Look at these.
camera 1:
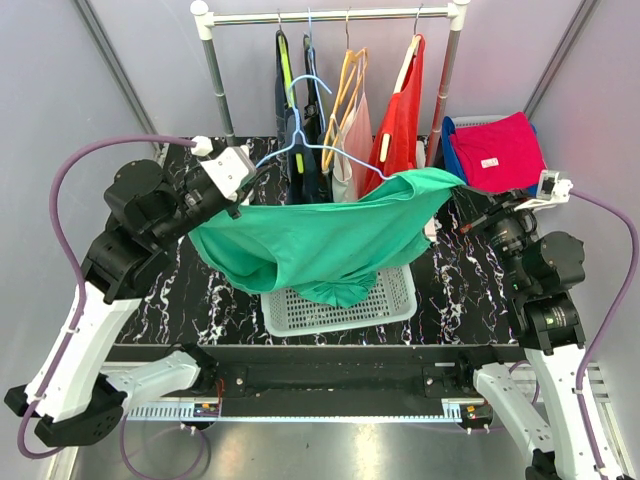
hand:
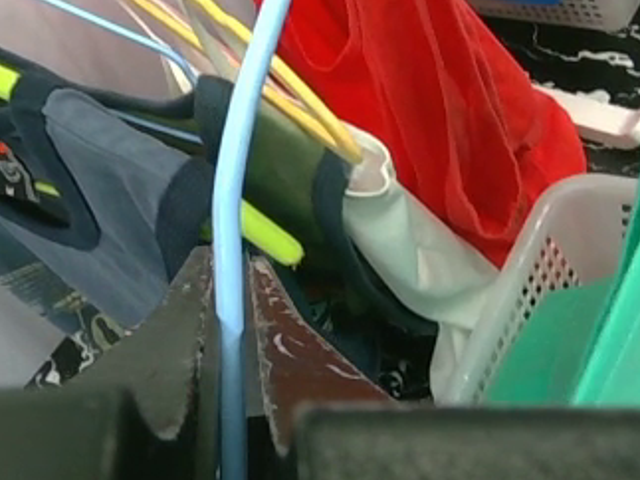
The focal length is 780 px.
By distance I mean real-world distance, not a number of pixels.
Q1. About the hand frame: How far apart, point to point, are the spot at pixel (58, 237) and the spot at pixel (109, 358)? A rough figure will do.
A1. Just about 35 centimeters.

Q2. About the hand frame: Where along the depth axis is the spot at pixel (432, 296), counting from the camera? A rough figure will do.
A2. About 51 centimeters from the camera.

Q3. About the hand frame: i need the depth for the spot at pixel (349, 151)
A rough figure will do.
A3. About 30 centimeters.

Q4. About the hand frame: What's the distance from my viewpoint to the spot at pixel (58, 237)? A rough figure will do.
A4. Looks like 42 centimeters.

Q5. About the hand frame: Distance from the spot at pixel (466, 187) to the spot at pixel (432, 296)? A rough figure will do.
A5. Estimated: 7 centimeters.

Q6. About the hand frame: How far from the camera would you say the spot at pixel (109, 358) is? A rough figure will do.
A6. The spot at pixel (109, 358) sits about 9 centimeters away.

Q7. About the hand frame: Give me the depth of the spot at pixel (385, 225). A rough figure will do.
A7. Its depth is about 44 centimeters.

